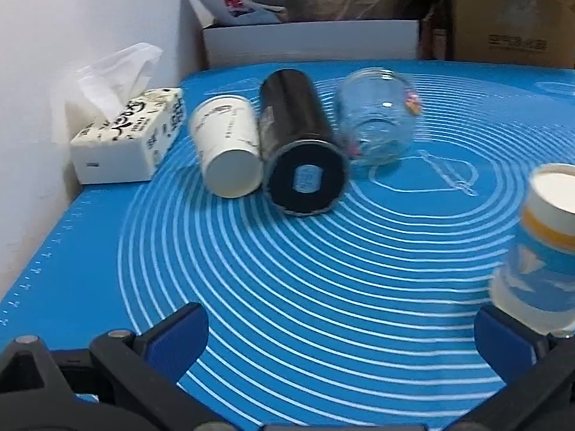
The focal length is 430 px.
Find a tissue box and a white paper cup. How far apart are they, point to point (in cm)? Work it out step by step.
Tissue box: at (119, 151), depth ≈ 37.2 cm
White paper cup: at (222, 125), depth ≈ 35.5 cm
Offset in the image plane ≈ 11.3 cm
Depth offset = 37.2 − 35.5 = 1.7 cm
Straight-line distance = √(offset in the image plane² + depth offset²) = √(11.3² + 1.7²) = 11.4 cm
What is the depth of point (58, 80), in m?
0.356
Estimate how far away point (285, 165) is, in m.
0.315
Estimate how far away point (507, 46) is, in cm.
68.6
